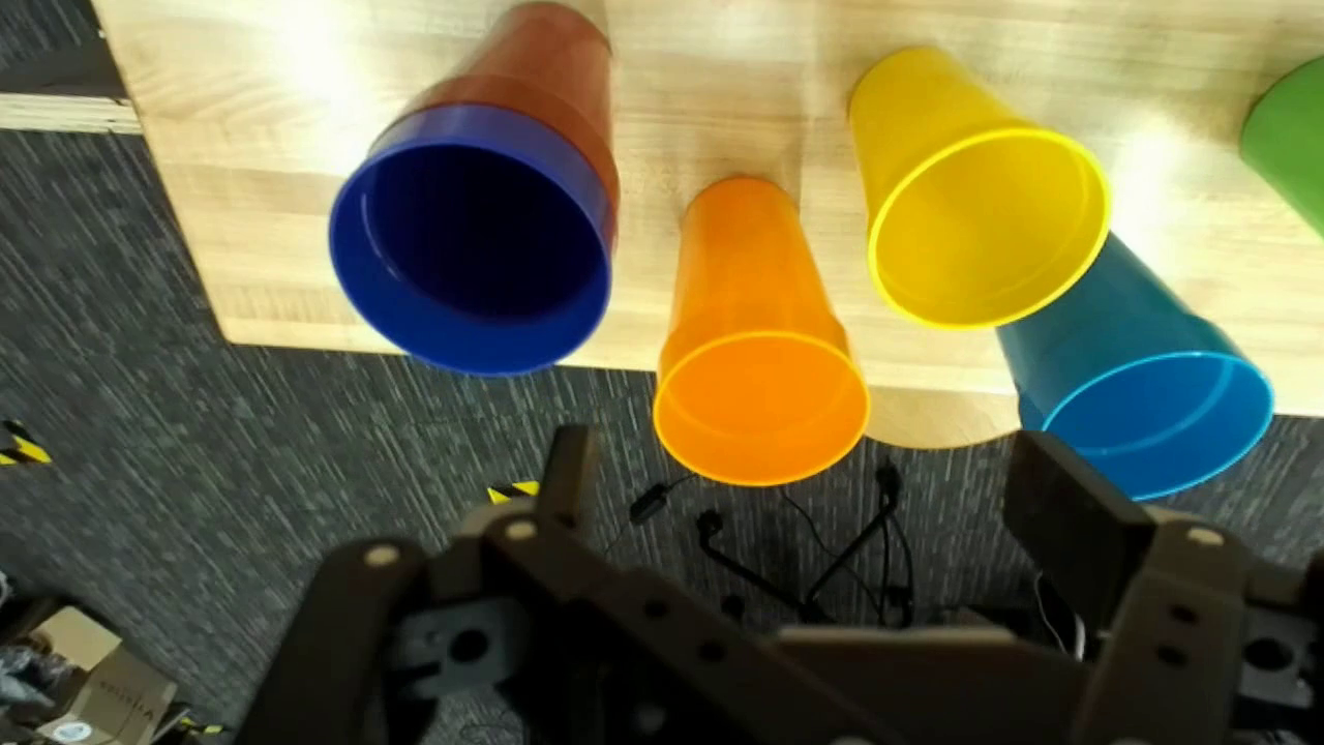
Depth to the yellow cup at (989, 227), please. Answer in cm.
It's roughly 33.2 centimeters from the lens.
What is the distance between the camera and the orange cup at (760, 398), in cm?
Close to 36.4 centimeters.
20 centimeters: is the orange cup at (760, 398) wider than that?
nope
